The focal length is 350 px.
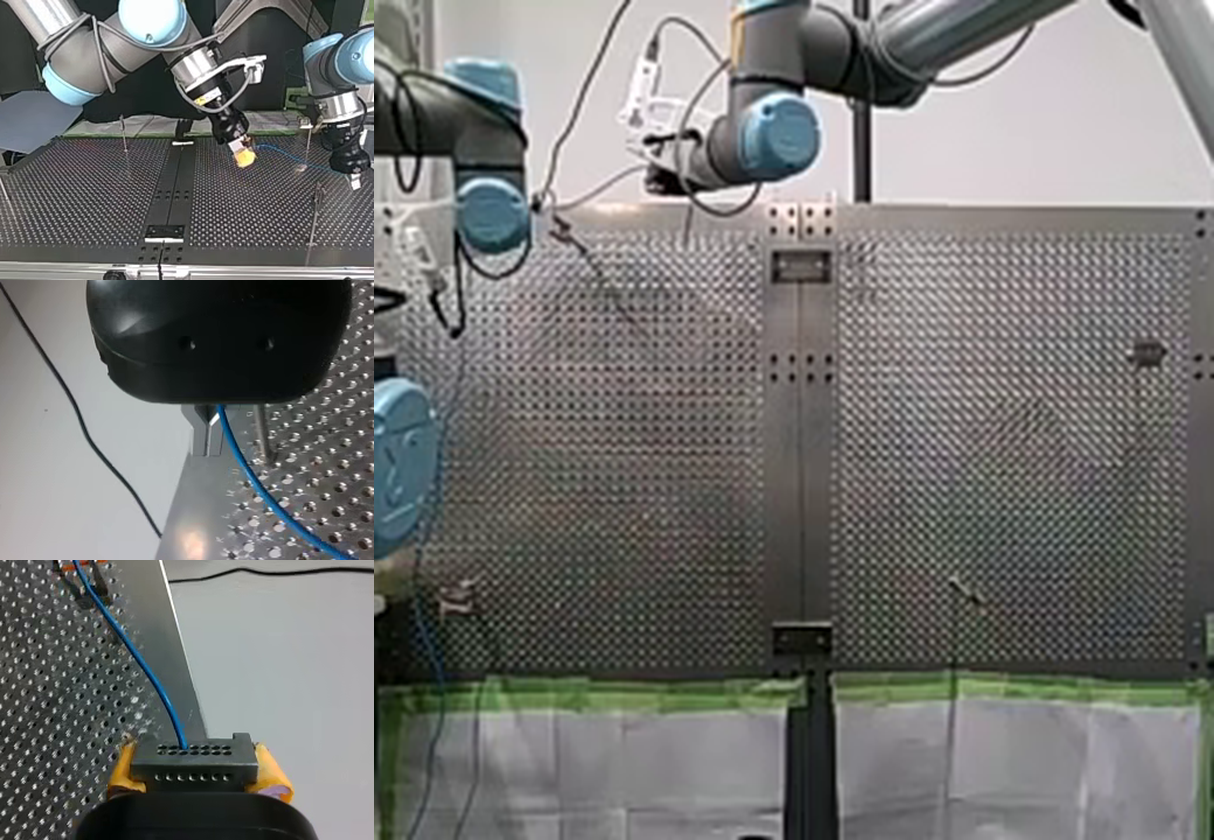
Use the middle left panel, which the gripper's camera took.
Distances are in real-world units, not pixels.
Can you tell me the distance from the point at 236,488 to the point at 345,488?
0.277 feet

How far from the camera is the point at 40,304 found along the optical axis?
1667 mm

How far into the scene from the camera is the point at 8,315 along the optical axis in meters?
1.795

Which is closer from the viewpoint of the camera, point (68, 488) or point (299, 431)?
point (299, 431)

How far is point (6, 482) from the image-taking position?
122.9 centimetres

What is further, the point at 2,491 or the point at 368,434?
the point at 2,491

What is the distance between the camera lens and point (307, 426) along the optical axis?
31.5 centimetres

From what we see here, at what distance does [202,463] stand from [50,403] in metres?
1.195

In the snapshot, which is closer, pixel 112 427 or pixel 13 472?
pixel 112 427

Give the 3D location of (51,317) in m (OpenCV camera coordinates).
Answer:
(-0.599, -0.453, 1.586)

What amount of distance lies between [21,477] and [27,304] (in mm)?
907

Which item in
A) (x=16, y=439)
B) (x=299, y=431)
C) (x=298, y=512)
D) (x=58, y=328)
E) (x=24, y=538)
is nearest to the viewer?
(x=298, y=512)

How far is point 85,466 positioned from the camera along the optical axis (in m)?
1.169

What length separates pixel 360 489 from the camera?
0.275 meters

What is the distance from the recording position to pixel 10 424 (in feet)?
4.521

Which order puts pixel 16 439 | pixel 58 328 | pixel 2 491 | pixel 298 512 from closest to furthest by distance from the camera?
1. pixel 298 512
2. pixel 2 491
3. pixel 16 439
4. pixel 58 328

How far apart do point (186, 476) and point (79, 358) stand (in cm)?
117.8

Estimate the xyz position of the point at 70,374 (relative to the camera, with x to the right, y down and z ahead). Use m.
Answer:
(-0.441, -0.171, 1.347)

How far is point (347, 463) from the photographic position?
11.37 inches

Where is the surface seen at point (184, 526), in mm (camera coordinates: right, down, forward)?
(-2, 90, 295)

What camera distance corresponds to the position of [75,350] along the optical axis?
55.92 inches

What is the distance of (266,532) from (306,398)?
129 millimetres

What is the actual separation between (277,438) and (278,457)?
19 millimetres
